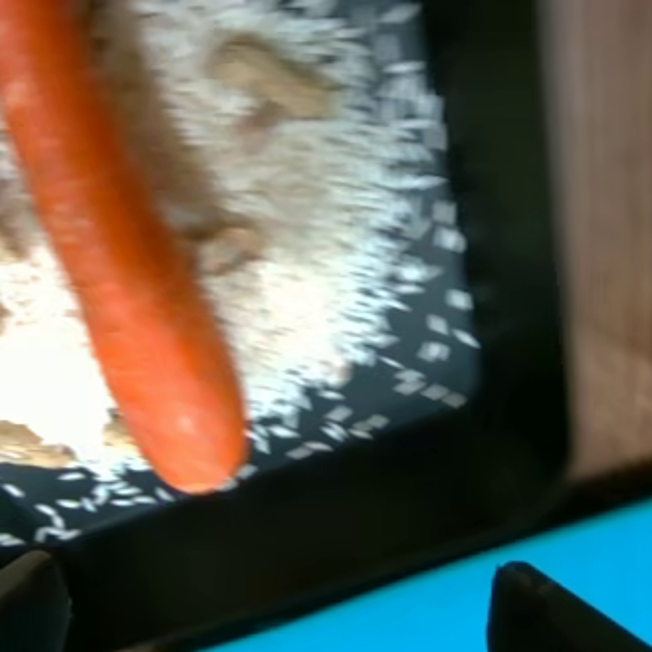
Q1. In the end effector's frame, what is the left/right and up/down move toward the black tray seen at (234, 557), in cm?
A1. left by 1.3 cm, down by 6.7 cm

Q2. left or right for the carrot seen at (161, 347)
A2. left

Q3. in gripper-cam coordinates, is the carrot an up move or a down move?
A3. up

